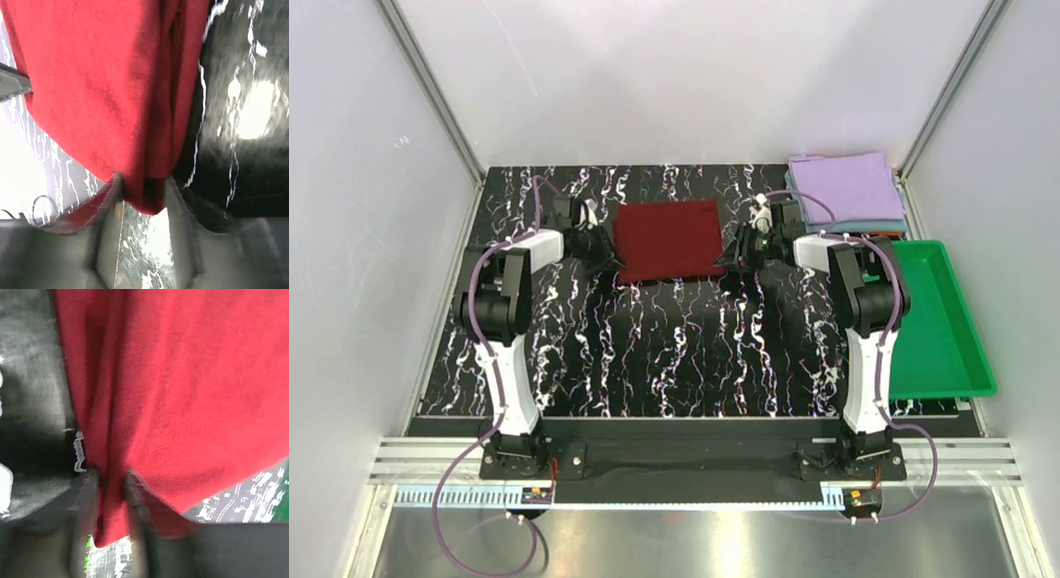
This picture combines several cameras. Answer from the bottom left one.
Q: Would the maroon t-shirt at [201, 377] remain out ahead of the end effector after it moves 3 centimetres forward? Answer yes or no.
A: Yes
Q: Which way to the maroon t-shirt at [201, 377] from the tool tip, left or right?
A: Right
